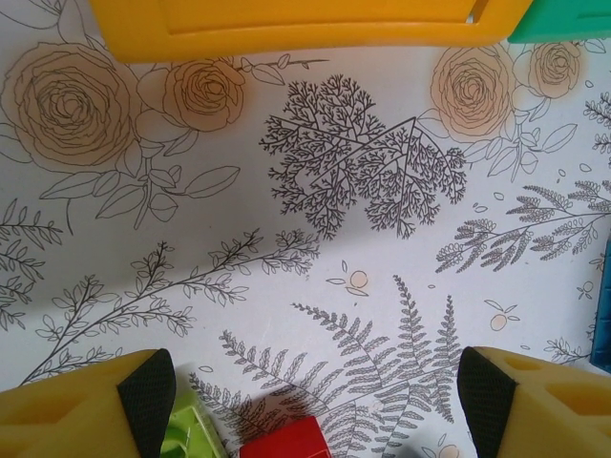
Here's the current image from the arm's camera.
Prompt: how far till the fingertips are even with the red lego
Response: 0.024 m

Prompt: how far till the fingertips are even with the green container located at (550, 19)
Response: 0.062 m

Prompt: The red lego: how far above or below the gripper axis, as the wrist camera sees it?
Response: 0.064 m down

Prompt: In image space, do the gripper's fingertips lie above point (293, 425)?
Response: yes

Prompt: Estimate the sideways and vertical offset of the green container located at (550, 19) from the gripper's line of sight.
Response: 0.073 m right, 0.081 m up

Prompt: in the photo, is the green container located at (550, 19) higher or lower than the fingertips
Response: higher

